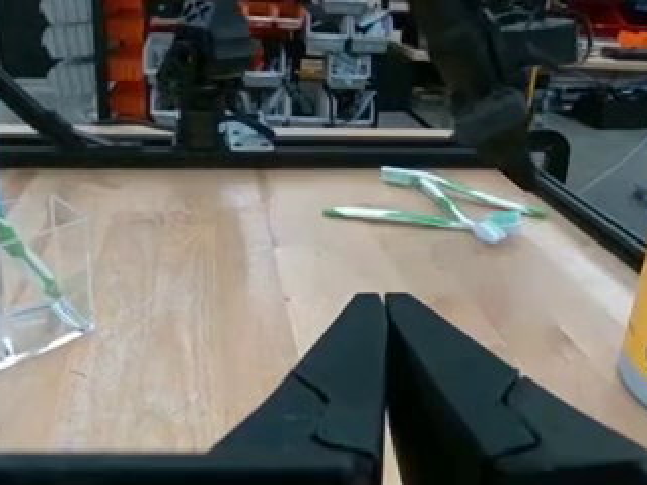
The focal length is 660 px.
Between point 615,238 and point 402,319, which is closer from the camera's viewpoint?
point 402,319

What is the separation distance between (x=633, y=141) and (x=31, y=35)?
411.3 centimetres

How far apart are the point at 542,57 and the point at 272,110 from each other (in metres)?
1.990

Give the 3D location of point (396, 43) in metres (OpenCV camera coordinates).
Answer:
(0.268, -0.729, 2.357)

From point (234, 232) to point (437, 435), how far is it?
0.516 meters

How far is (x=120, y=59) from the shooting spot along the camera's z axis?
2731 millimetres

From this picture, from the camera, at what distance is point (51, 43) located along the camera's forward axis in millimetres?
2811

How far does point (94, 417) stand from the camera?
34.8cm

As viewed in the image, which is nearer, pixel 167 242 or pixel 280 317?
pixel 280 317

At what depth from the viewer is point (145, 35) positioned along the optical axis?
8.678 ft

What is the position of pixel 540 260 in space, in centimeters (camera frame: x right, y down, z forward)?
(18.7, 1.5, 56.7)

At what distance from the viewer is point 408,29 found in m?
2.387

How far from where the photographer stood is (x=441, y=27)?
0.519 m

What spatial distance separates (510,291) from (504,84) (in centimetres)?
16.6

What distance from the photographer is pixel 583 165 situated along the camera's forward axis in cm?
379.0

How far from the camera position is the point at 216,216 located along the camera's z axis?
0.612 m

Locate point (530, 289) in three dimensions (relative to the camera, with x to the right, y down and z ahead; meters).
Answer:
(0.163, 0.036, 0.518)

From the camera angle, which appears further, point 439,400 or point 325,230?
point 325,230

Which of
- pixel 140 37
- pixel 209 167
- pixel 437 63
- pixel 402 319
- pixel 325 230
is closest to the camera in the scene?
pixel 402 319

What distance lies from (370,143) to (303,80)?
66.25 inches

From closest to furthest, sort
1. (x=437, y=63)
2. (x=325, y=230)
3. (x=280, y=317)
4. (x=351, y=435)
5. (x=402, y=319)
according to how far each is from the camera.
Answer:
(x=351, y=435), (x=402, y=319), (x=280, y=317), (x=437, y=63), (x=325, y=230)

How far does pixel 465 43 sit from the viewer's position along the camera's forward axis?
51.5cm

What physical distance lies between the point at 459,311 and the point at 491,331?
0.103ft
